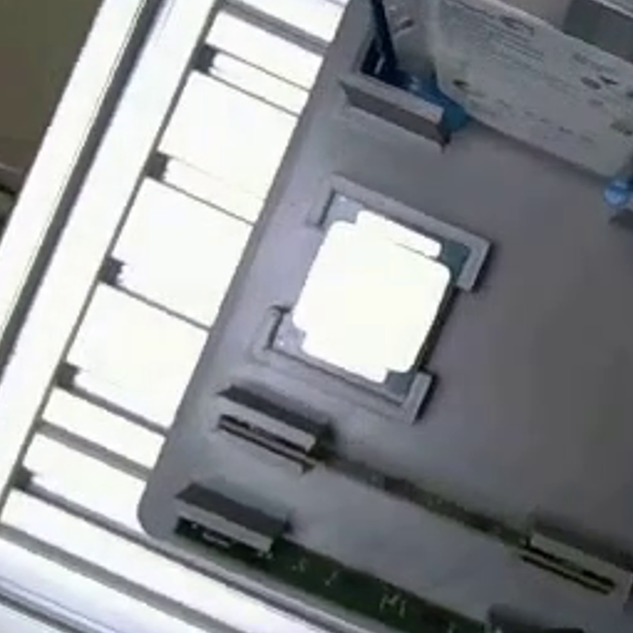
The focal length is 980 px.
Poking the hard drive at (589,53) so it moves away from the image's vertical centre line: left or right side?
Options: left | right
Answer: left
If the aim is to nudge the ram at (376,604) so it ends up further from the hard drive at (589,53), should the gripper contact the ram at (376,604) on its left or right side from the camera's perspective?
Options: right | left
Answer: right
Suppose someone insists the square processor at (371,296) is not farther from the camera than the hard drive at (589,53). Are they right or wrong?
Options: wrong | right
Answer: wrong
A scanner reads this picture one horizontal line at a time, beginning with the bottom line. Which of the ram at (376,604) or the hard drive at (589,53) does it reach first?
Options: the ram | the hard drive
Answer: the ram
